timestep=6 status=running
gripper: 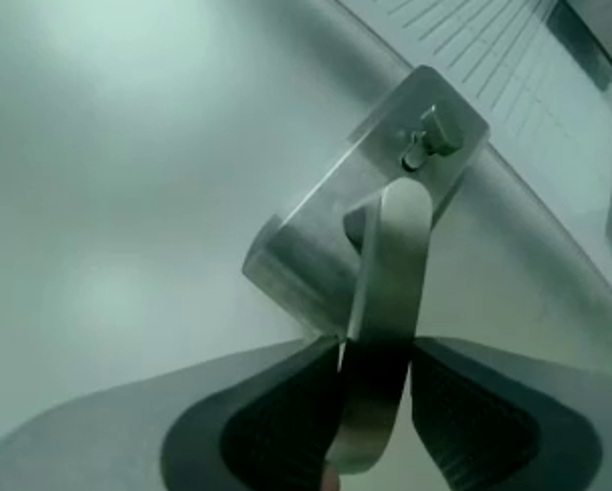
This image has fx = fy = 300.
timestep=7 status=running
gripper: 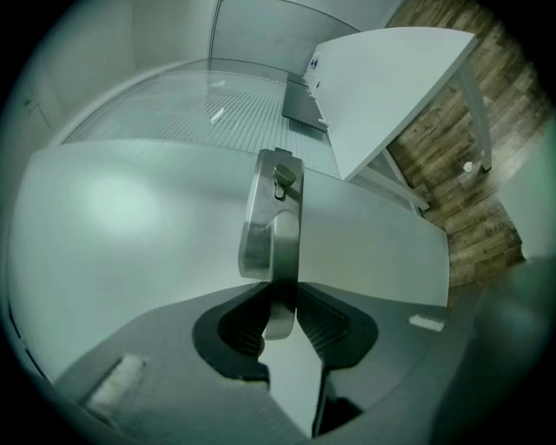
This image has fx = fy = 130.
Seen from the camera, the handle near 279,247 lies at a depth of 10.0 cm.
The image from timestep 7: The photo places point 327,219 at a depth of 37.6 cm.
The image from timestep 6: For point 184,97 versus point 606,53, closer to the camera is point 184,97.
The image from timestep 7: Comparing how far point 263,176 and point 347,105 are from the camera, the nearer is point 263,176.
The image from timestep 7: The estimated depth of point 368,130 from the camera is 31.0 cm.
